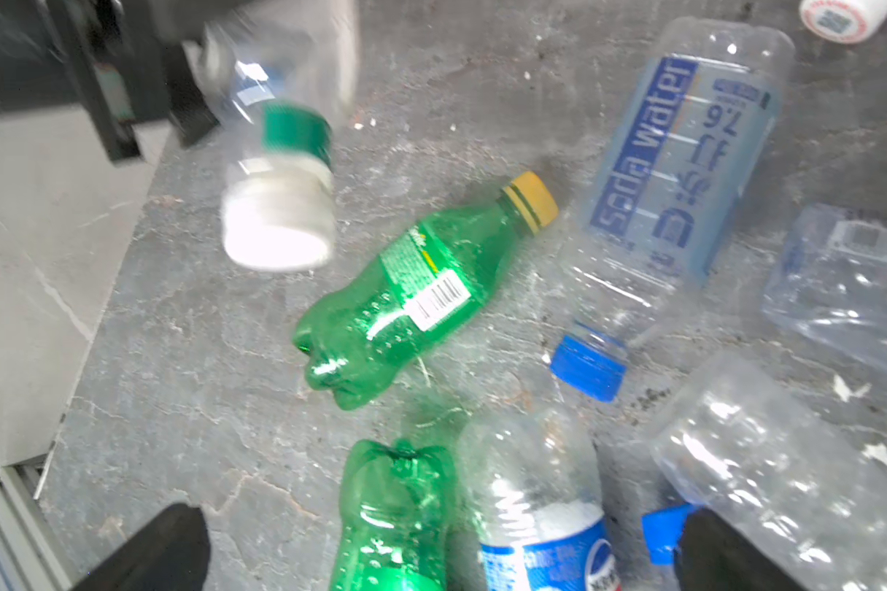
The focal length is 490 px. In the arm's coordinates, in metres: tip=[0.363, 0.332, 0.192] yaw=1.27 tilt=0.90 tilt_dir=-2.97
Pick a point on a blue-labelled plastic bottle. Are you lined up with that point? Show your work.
Blue-labelled plastic bottle: pixel (653, 216)
Spot straight below the gripper: (601, 463)
Error right in the image ≈ 0.037 m
Error up in the image ≈ 0.092 m
Image right, in the arm's axes = (cos(yaw), sin(yaw)) = (cos(1.27), sin(1.27)) = (0.296, 0.955)
Image up, in the arm's axes = (-sin(yaw), cos(yaw)) = (-0.955, 0.296)
Move = error right · image right + error up · image up = 0.037 · (0.296, 0.955) + 0.092 · (-0.955, 0.296) = (-0.077, 0.063) m
Target = tip + move = (0.363, 0.332) + (-0.077, 0.063) = (0.286, 0.395) m
Distance to move = √((-0.077)² + 0.063²) = 0.099 m
Lined up (within 0.02 m)? 0.099 ≥ 0.02, so no
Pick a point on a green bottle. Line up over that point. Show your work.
Green bottle: pixel (430, 282)
Spot straight below the gripper: (601, 463)
Error right in the image ≈ -0.072 m
Error up in the image ≈ 0.079 m
Image right, in the arm's axes = (cos(yaw), sin(yaw)) = (cos(1.27), sin(1.27)) = (0.296, 0.955)
Image up, in the arm's axes = (-sin(yaw), cos(yaw)) = (-0.955, 0.296)
Move = error right · image right + error up · image up = -0.072 · (0.296, 0.955) + 0.079 · (-0.955, 0.296) = (-0.097, -0.045) m
Target = tip + move = (0.363, 0.332) + (-0.097, -0.045) = (0.266, 0.287) m
Distance to move = √((-0.097)² + (-0.045)²) = 0.107 m
Already lined up (within 0.02 m)? 0.107 ≥ 0.02, so no
